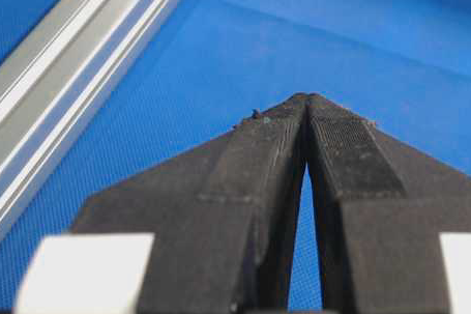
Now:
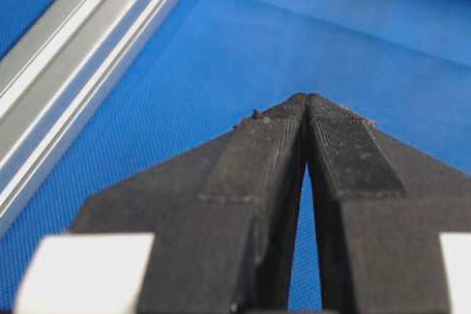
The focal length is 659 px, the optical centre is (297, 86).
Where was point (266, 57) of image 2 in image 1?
[261, 65]
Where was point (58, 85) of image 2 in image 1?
[51, 93]
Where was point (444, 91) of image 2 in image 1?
[441, 99]
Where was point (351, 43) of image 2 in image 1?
[347, 51]
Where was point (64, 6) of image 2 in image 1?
[58, 14]
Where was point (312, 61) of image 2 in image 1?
[307, 69]
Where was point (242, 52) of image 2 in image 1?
[237, 60]
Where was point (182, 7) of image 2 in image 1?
[177, 16]
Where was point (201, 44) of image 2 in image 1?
[196, 52]
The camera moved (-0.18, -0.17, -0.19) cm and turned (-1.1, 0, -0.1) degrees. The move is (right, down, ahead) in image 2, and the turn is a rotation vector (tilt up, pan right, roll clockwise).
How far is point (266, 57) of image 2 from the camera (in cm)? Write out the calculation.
Same point in image 1: (261, 65)
Lens distortion: small
Corrected for the turn = (261, 65) rotated by (1.1, 0, 0.1) degrees = (261, 52)
Disparity in x = 261 - 266 = -5 px, too small to triangulate
Depth by eye ≈ 29.1 cm
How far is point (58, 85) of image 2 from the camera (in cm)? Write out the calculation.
Same point in image 1: (51, 93)
Lens distortion: small
Corrected for the turn = (51, 93) rotated by (1.1, 0, 0.1) degrees = (51, 80)
Disparity in x = 51 - 58 = -7 px, too small to triangulate
Depth by eye ≈ 24.3 cm
